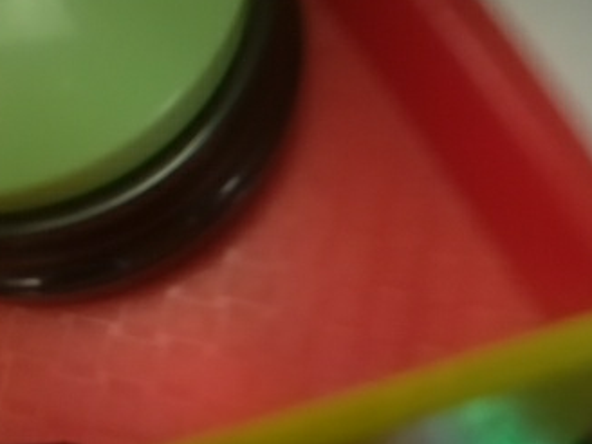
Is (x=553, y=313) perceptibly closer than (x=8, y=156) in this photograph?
No

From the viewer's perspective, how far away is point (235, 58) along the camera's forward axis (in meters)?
0.083

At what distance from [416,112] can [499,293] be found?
36 millimetres

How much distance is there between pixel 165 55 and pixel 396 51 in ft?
0.156

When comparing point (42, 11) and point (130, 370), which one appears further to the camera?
point (130, 370)

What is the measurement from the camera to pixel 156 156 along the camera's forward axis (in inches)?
3.12

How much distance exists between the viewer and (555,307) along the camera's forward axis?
0.102 metres

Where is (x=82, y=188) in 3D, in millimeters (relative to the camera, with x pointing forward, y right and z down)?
(76, -27, -4)

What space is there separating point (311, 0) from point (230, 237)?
4.9 centimetres

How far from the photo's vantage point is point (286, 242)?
4.11 inches

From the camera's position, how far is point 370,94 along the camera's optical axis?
11.3cm

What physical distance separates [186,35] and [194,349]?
5.0 centimetres

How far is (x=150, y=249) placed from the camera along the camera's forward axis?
0.089m

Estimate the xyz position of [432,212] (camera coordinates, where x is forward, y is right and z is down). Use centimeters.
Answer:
(10.8, 2.5, -0.2)

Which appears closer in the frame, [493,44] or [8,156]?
[8,156]

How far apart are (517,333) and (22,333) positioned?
85 mm

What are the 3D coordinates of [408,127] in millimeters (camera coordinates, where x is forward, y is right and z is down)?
(111, 21, -17)

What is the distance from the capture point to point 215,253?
0.337 ft

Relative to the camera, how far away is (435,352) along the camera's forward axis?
0.101 meters

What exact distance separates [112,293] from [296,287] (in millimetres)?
31

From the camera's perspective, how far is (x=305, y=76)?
0.113 m
